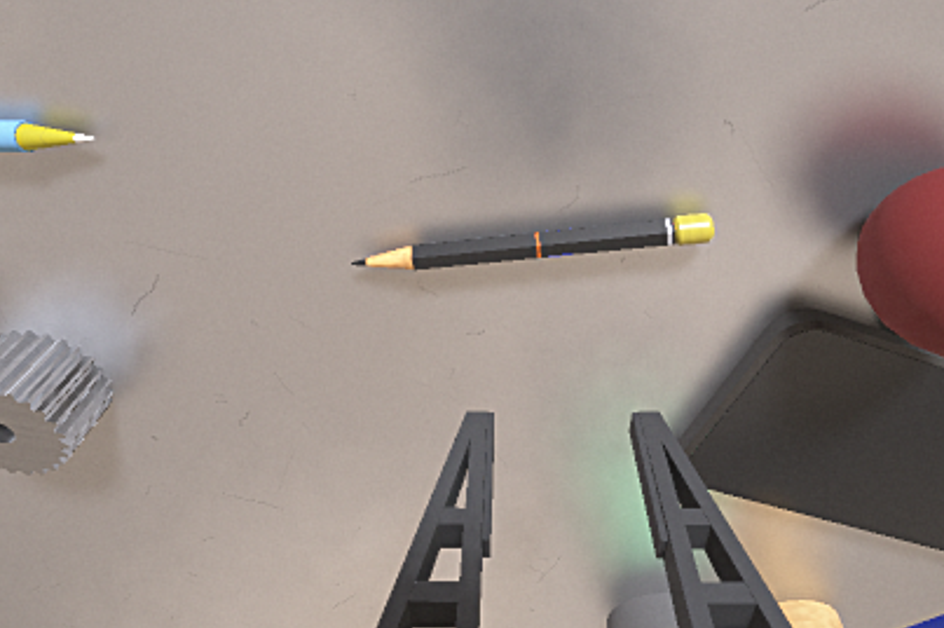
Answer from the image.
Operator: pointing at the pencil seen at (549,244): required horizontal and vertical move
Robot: 0.001m to the left, then 0.014m up
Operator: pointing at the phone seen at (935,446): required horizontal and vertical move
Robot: 0.119m to the right, then 0.056m down
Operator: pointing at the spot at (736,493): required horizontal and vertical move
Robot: 0.064m to the right, then 0.082m down
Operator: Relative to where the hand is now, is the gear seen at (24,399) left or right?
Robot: left
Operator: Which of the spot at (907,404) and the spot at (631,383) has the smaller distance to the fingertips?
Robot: the spot at (631,383)
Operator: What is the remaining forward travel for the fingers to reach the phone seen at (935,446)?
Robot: 0.041m
